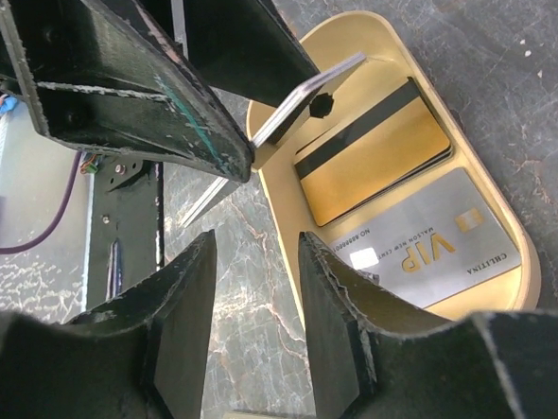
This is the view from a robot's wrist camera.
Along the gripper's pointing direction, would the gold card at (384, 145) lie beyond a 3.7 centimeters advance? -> Yes.
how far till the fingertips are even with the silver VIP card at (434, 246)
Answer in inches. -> 1.0
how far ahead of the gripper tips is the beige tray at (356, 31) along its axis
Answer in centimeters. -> 14.0
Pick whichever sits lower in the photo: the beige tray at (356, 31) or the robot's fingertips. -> The robot's fingertips.
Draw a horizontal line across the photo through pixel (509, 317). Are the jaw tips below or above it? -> Above.
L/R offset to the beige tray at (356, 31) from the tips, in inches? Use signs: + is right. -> 2.2
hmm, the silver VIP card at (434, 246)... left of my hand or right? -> right
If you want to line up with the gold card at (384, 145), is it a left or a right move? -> right
